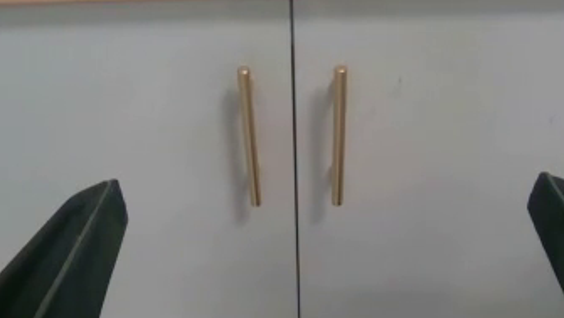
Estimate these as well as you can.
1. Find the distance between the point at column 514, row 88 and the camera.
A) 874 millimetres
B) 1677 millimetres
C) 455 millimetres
C)
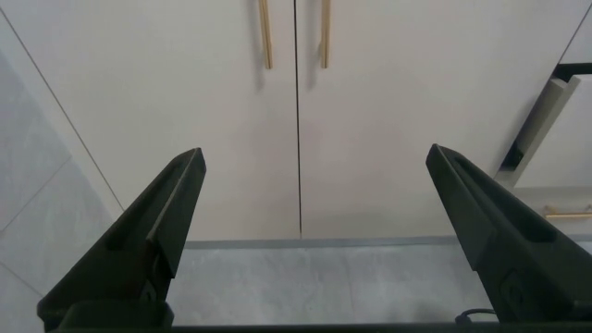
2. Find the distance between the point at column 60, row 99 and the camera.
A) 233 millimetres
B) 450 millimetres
B)
